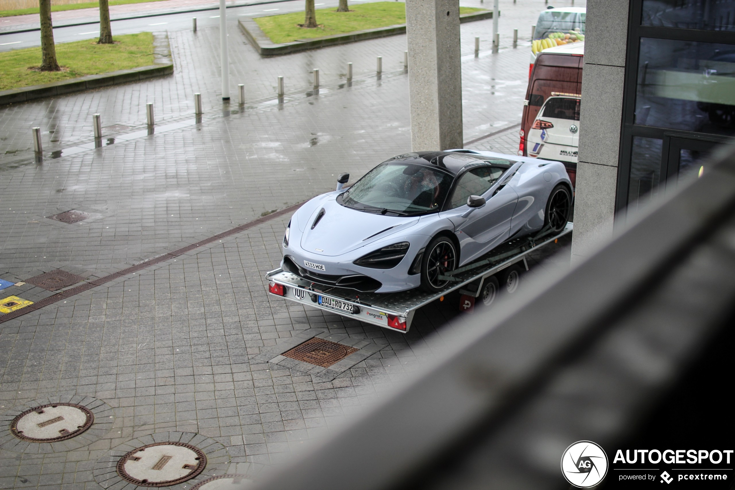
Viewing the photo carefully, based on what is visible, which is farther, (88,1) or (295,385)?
(88,1)

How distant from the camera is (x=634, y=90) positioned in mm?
8102

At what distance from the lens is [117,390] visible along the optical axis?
7.75 metres

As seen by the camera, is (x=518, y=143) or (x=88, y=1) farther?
(x=88, y=1)

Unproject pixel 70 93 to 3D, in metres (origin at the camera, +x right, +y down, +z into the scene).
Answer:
(-8.79, -4.48, 22.45)

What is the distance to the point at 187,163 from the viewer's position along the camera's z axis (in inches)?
636

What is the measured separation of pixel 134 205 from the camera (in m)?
13.6

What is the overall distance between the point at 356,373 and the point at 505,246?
3171 mm

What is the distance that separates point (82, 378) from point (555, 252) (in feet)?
22.5

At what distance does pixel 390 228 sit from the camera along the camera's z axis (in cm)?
881

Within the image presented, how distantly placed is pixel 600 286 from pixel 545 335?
9 cm

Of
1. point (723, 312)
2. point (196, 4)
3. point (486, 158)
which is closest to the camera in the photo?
point (723, 312)

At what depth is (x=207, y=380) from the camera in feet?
26.1

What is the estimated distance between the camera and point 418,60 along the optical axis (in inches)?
546

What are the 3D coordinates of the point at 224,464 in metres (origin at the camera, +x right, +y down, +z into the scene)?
(-1.25, 1.92, 6.60)

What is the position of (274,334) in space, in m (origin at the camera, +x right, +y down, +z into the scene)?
(-1.10, 1.06, 9.02)

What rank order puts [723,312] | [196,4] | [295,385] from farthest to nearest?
[196,4]
[295,385]
[723,312]

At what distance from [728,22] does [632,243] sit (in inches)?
302

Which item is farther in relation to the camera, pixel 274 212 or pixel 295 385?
pixel 274 212

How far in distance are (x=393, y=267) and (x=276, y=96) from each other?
15.2m

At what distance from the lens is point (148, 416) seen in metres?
7.32

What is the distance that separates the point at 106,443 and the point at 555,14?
1889 centimetres

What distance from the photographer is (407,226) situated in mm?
8805
